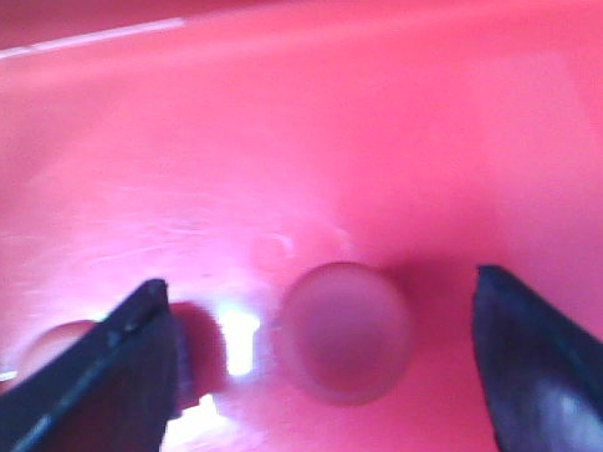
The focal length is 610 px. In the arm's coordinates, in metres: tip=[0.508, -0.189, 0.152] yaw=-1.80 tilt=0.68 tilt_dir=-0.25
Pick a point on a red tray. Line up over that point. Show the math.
Red tray: pixel (422, 103)
Going straight down, the gripper lands at: (329, 330)
Offset right in the image ≈ 0.042 m
Offset up in the image ≈ 0.094 m
Image right, in the arm's axes = (cos(yaw), sin(yaw)) = (cos(-1.80), sin(-1.80)) = (-0.227, -0.974)
Image up, in the arm's axes = (-sin(yaw), cos(yaw)) = (0.974, -0.227)
Move = offset right × image right + offset up × image up = 0.042 × (-0.227, -0.974) + 0.094 × (0.974, -0.227) = (0.082, -0.062) m
Target = tip + move = (0.508, -0.189) + (0.082, -0.062) = (0.590, -0.251) m
Length of the move = √(0.082² + (-0.062)²) = 0.103 m
Lined up to begin with (within 0.02 m)? 0.103 ≥ 0.02, so no
